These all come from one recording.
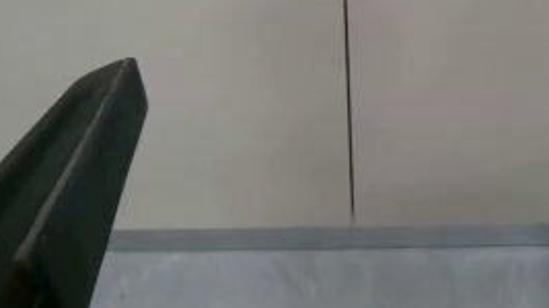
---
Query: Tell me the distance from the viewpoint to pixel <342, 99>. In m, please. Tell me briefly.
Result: Roughly 0.660 m.
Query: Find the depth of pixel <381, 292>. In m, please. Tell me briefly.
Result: Depth: 0.854 m.
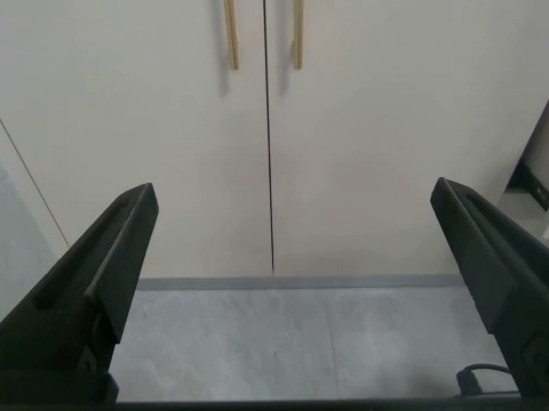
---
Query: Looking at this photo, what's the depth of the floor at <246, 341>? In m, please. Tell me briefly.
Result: 0.793 m.
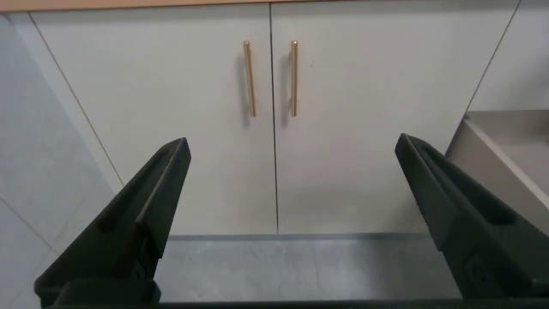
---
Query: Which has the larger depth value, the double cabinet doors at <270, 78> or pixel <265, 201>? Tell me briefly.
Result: Pixel <265, 201> is farther.
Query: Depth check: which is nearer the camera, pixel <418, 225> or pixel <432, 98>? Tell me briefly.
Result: Going with pixel <432, 98>.
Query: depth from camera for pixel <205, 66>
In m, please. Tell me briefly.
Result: Pixel <205, 66> sits about 0.521 m away.
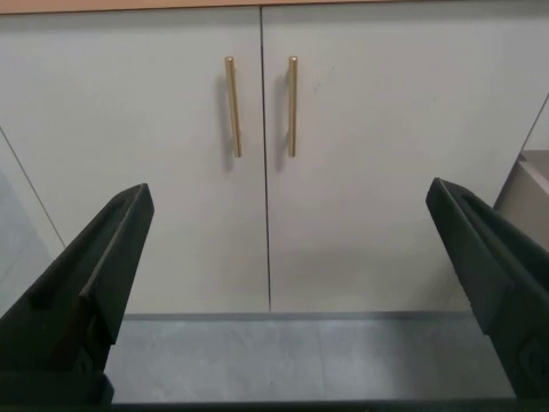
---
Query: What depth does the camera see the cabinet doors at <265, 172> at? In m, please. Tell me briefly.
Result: Its depth is about 0.618 m.
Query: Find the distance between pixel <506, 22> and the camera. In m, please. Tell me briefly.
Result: I'd say 0.474 m.
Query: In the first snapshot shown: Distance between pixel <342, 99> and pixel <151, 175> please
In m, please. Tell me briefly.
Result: I'd say 0.236 m.
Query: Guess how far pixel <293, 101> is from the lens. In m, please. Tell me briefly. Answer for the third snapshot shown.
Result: Maybe 0.543 m.
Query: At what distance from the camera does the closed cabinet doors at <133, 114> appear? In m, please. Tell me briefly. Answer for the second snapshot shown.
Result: 0.547 m or so.
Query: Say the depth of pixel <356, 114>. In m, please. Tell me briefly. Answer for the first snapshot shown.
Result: Somewhere near 0.672 m.
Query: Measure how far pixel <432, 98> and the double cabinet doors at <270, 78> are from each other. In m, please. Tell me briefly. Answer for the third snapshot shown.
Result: Around 0.335 m, point to point.
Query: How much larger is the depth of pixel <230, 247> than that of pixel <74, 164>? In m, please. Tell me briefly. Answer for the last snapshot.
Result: My estimate is 0.137 m.
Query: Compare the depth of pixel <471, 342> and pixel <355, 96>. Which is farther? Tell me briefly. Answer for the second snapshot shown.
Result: It's pixel <471, 342>.
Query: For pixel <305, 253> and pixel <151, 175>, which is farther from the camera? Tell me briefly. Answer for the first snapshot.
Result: Pixel <305, 253> is the farther one.
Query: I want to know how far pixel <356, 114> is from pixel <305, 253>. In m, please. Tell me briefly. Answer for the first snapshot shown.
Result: Around 0.295 m, point to point.
